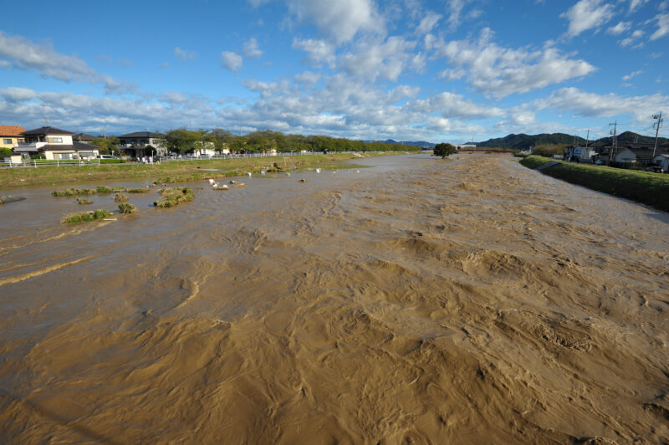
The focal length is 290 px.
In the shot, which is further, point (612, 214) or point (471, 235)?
point (612, 214)

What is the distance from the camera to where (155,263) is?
909cm

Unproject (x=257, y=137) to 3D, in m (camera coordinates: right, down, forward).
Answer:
(-21.19, -23.25, 78.25)

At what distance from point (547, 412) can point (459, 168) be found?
54.0m

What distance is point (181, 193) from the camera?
2089 centimetres

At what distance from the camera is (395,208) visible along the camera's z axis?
54.3 ft

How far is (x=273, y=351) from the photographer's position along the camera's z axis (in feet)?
16.4

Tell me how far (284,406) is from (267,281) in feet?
13.2

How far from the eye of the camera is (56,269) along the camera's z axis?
864 centimetres

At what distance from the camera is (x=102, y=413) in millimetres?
3824

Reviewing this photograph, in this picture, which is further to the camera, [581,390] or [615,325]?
[615,325]

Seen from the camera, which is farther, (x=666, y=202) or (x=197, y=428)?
(x=666, y=202)

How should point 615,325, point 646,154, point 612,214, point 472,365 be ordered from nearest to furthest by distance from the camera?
point 472,365 < point 615,325 < point 612,214 < point 646,154

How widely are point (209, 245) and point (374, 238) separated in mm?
6208

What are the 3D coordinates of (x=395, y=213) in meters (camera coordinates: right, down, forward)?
(3.28, -0.47, 15.24)

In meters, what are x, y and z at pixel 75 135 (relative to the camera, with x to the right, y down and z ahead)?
(-62.57, -20.92, 69.06)

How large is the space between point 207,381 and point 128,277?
548 cm

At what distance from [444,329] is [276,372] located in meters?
3.12

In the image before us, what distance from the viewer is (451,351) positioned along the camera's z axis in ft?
15.3

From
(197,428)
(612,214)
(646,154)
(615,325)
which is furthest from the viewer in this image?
(646,154)

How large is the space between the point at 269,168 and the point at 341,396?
47.0m

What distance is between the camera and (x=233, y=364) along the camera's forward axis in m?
4.71

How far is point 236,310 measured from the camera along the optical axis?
6297mm
